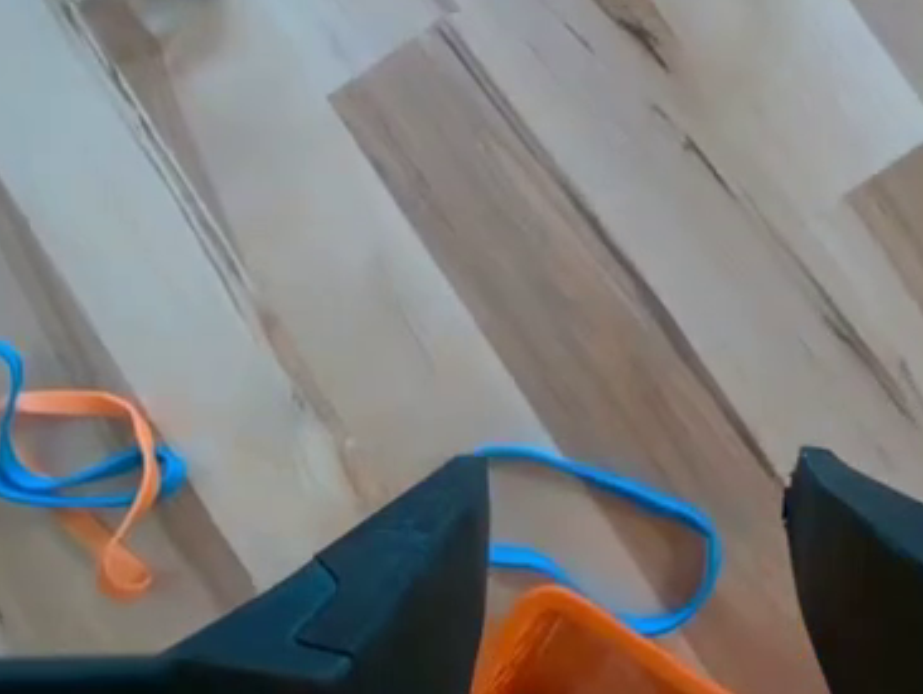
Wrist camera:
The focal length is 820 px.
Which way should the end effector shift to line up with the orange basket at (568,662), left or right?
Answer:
Easy: left.
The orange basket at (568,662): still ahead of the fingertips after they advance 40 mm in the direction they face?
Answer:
Yes
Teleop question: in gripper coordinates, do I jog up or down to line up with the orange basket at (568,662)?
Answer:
Move the gripper down.
